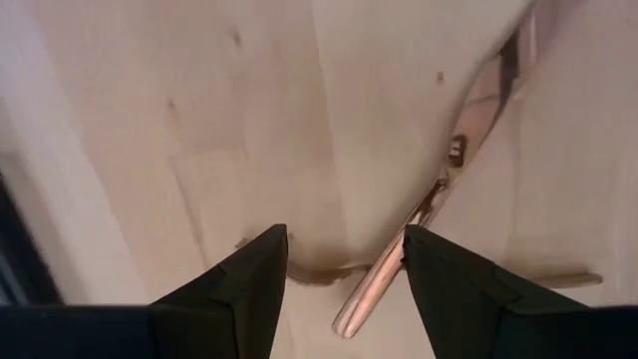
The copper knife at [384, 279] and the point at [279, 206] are 73 mm apart.
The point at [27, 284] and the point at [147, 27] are 186 mm apart.
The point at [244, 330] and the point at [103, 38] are 174 mm apart.
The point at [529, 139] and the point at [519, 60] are 39 mm apart.
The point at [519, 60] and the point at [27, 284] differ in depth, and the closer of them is the point at [519, 60].
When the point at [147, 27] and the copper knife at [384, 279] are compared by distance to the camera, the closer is the point at [147, 27].
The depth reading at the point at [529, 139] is 161 mm.
